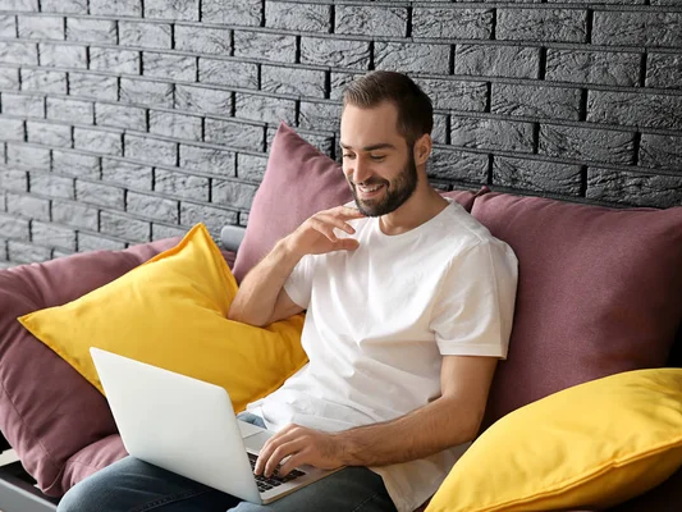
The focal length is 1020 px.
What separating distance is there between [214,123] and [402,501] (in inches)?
57.8

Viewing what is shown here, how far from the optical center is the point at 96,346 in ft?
6.96

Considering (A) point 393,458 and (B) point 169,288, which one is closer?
(A) point 393,458

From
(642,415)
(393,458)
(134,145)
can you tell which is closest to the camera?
(642,415)

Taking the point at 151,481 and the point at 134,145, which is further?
the point at 134,145

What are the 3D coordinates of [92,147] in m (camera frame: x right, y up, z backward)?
(-0.79, 0.34, -3.25)

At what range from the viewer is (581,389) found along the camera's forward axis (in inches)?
60.5

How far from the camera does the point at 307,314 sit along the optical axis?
2141 millimetres

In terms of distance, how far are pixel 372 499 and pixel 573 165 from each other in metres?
0.88

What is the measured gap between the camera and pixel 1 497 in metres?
2.19

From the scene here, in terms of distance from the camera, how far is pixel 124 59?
3100mm

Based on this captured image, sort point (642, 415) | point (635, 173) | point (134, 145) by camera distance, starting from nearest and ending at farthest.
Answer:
1. point (642, 415)
2. point (635, 173)
3. point (134, 145)

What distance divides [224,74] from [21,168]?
1.01 m

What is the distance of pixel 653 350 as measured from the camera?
175 cm

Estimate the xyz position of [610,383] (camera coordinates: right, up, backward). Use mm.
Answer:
(407, -192, -1536)

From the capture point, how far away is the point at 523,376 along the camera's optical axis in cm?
183

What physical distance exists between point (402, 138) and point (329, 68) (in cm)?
70

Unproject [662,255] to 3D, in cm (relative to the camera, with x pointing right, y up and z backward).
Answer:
(55, 0, -175)

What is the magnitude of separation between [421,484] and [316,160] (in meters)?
0.86

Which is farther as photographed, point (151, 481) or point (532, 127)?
point (532, 127)

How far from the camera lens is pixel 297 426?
68.3 inches

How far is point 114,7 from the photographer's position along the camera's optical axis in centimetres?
310

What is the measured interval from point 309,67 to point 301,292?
75cm
